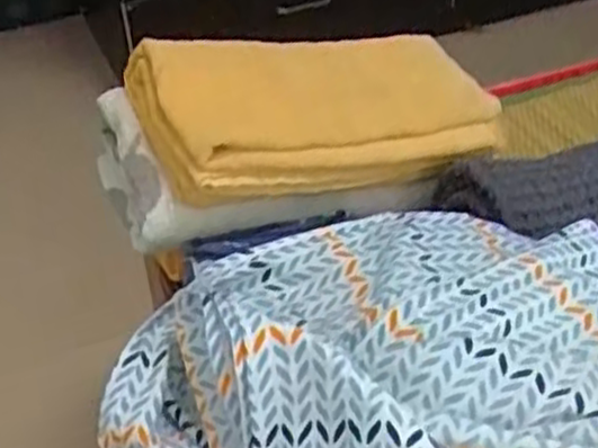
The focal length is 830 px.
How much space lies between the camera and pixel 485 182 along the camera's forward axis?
0.670 m

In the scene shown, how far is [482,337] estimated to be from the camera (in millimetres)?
476

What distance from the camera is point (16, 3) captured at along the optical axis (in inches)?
85.97

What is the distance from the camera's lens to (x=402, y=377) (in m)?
0.459

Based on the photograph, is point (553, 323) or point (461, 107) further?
point (461, 107)

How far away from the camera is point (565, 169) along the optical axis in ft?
2.235

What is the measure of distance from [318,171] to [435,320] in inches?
8.34

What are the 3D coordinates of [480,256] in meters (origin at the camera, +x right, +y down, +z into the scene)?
(0.120, 0.021, 0.548)

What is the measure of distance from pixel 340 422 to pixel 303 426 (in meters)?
0.024

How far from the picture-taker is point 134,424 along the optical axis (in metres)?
0.502

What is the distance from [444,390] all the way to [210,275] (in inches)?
7.49

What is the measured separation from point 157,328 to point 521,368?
23.4cm

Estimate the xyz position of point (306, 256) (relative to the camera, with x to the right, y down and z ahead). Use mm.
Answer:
(5, 22, 568)

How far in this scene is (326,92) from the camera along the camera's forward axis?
2.385 ft

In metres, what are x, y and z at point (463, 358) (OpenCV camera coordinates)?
(0.090, 0.074, 0.456)

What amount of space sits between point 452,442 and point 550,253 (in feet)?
0.602

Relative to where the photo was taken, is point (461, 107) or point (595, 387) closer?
point (595, 387)

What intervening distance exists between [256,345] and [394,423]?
0.085m

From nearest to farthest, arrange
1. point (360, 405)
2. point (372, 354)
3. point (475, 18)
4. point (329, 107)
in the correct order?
point (360, 405) → point (372, 354) → point (329, 107) → point (475, 18)

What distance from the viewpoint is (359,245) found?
574 millimetres

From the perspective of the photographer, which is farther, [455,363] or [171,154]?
[171,154]

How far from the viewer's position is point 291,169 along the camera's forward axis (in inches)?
25.13

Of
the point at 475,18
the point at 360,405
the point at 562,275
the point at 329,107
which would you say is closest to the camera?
the point at 360,405
